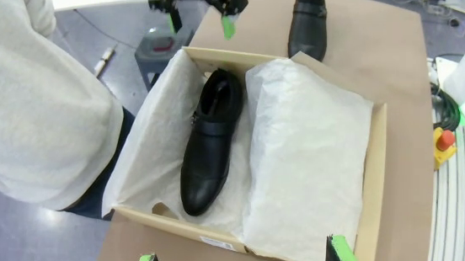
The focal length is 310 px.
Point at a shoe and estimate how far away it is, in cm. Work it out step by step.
Position in the image: (208, 142)
Endpoints: (194, 215), (227, 70)
Size in pixels = sqrt((227 - 194)^2 + (215 - 70)^2) = 149 px
Physical size: about 27.5 cm
Depth = focal length * physical size / size in pixels = 310 * 27.5 / 149 = 57.2 cm
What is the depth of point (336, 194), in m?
0.493
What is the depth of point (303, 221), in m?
0.447
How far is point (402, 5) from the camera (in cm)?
192.1
